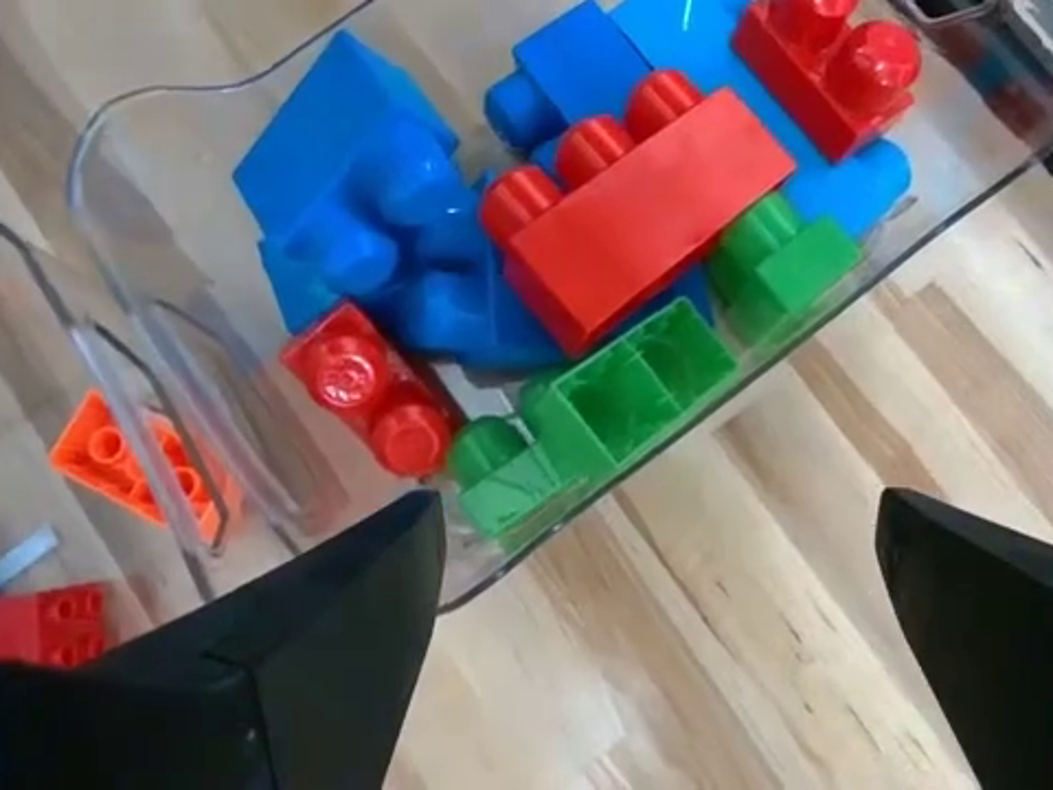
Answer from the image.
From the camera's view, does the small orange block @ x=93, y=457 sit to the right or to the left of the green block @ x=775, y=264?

left

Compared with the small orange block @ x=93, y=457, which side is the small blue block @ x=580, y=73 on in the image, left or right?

right

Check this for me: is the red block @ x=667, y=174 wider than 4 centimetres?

yes

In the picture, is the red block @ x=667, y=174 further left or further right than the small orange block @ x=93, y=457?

right

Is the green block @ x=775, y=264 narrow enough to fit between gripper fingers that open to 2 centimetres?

no

